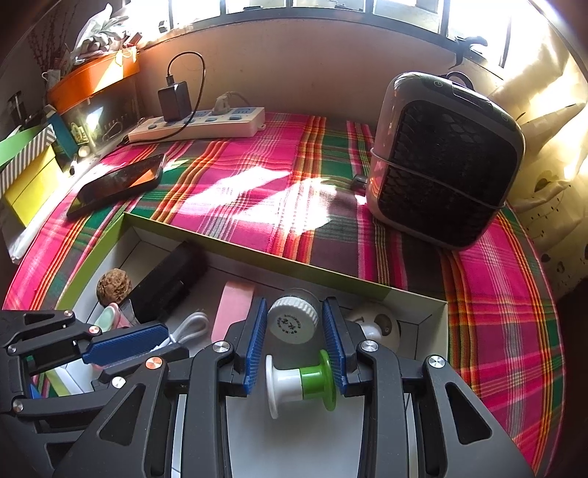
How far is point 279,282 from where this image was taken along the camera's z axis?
13.7 cm

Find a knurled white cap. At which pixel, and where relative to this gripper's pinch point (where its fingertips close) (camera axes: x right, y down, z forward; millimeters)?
[292,319], offset (-1, -1, -22)

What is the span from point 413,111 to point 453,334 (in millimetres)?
153

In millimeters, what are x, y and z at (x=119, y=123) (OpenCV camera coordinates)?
(-407, -290, 355)

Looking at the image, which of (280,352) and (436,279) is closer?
(280,352)

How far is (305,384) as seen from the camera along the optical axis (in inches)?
3.49

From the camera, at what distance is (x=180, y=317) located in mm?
130

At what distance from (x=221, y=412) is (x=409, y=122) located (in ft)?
0.557

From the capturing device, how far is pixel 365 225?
184 mm

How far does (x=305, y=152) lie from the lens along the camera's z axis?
26.2cm

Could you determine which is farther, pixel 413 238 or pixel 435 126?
pixel 413 238

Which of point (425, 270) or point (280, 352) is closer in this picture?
point (280, 352)

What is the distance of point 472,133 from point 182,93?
384 millimetres

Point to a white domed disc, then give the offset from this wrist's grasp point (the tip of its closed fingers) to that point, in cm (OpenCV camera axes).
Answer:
[379,325], offset (4.6, 0.6, -1.9)

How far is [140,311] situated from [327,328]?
0.106 metres

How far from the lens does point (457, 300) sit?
0.460 ft

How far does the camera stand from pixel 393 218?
0.165 metres

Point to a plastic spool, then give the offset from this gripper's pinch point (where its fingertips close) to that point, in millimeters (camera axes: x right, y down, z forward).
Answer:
(301,380), offset (3, 24, -39)

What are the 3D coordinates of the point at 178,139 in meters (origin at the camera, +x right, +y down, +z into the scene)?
(-0.180, -0.169, 0.298)

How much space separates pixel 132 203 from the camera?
0.203 meters
